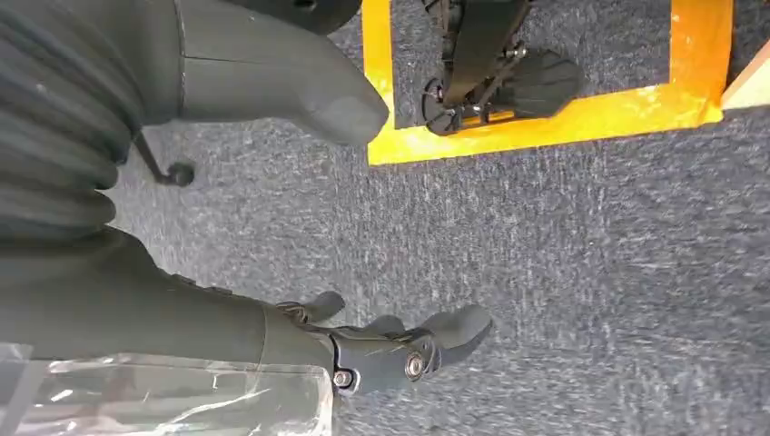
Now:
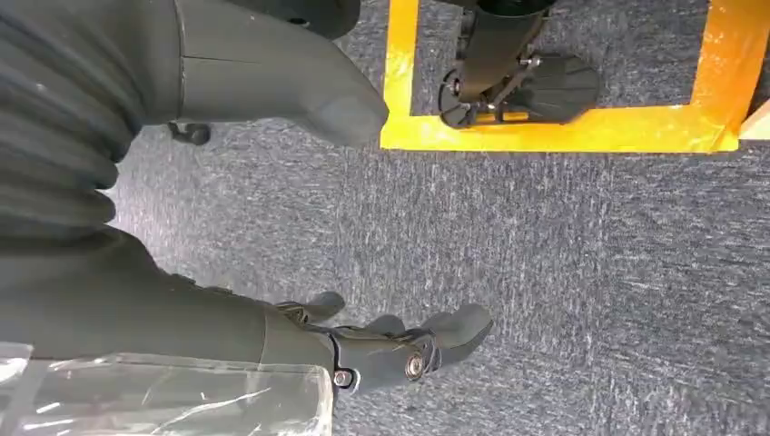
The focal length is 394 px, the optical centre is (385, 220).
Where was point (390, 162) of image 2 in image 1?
[381, 177]
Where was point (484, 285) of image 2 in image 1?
[492, 288]
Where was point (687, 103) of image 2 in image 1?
[666, 81]
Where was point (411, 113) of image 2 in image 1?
[396, 127]
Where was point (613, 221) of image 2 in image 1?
[612, 205]
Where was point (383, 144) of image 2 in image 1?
[372, 161]
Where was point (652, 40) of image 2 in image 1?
[622, 27]
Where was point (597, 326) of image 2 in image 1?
[613, 313]
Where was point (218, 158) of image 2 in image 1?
[204, 197]
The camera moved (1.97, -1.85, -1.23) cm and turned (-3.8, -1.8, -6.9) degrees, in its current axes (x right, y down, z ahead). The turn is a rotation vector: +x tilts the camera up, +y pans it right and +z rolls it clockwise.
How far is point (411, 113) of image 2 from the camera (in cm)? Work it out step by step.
Match in image 1: (396, 127)
Lens distortion: small
With the camera's turn undone = (396, 127) rotated by (3.8, 1.8, 6.9) degrees = (422, 102)
Shift in x = 422 - 411 = 11 px
Pixels from centre = 422 - 385 = 37 px
Depth = (focal length * move right - pixels from centre * move ahead) / shift = (394 * 1.97 - 37 * (-1.23)) / 11 = (776.18 - (-45.51)) / 11 = 821.69 / 11 = 74.7 cm
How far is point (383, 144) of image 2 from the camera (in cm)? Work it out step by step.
Match in image 1: (372, 161)
Lens distortion: small
With the camera's turn undone = (372, 161) rotated by (3.8, 1.8, 6.9) degrees = (393, 134)
Shift in x = 393 - 383 = 10 px
Pixels from centre = 393 - 385 = 8 px
Depth = (focal length * move right - pixels from centre * move ahead) / shift = (394 * 1.97 - 8 * (-1.23)) / 10 = (776.18 - (-9.84)) / 10 = 786.02 / 10 = 78.6 cm
